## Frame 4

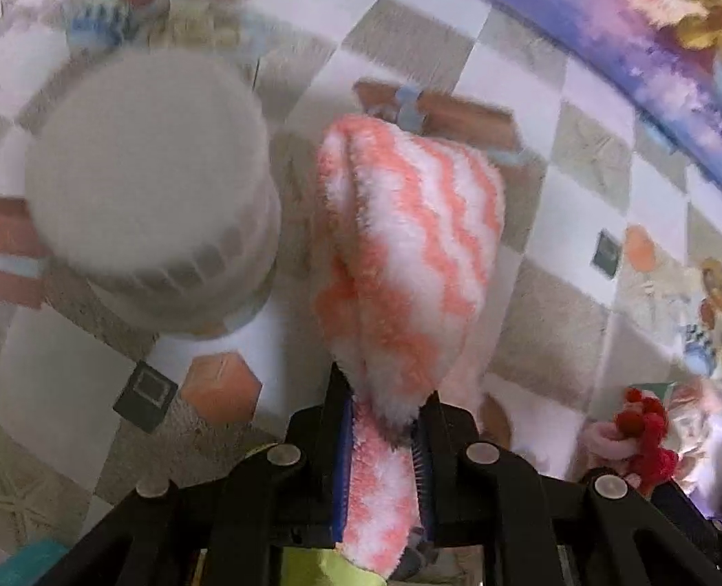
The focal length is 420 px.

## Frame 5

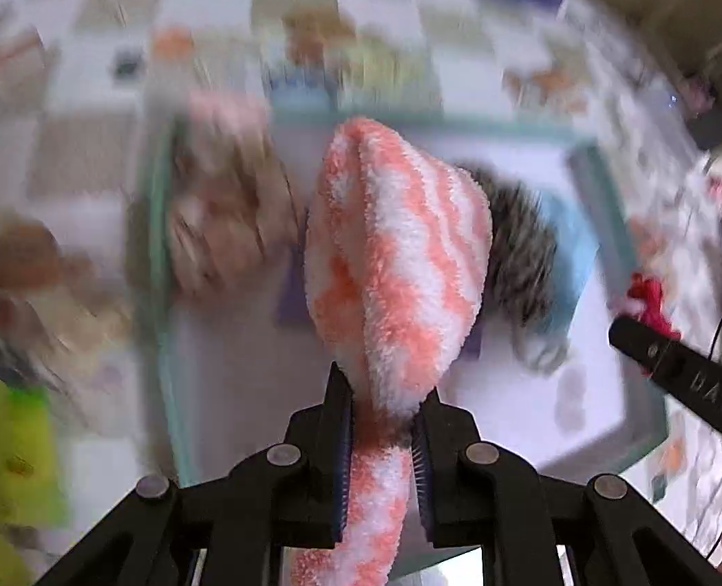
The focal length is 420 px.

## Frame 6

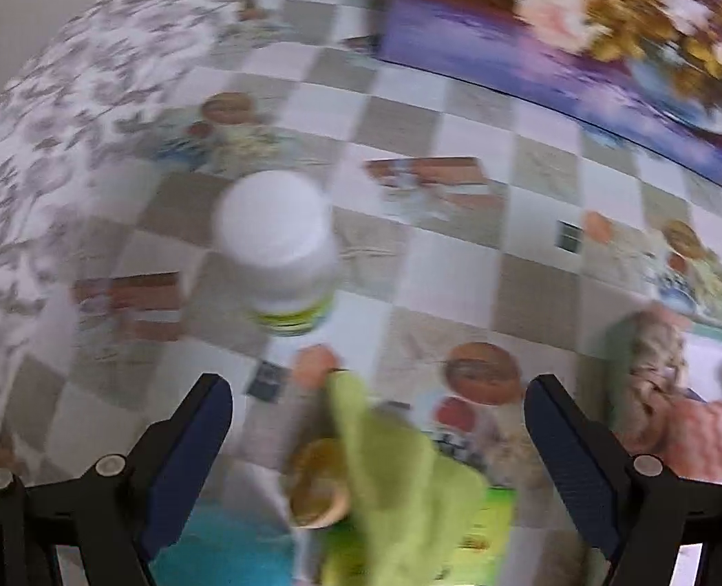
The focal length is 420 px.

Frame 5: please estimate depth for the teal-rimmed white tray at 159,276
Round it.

17 centimetres

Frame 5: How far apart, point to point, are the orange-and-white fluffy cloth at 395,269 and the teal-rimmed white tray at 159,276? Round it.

12 centimetres

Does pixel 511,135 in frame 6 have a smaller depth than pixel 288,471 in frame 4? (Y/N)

N

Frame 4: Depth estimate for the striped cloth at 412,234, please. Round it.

10 centimetres

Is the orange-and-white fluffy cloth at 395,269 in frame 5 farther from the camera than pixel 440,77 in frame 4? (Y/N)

N

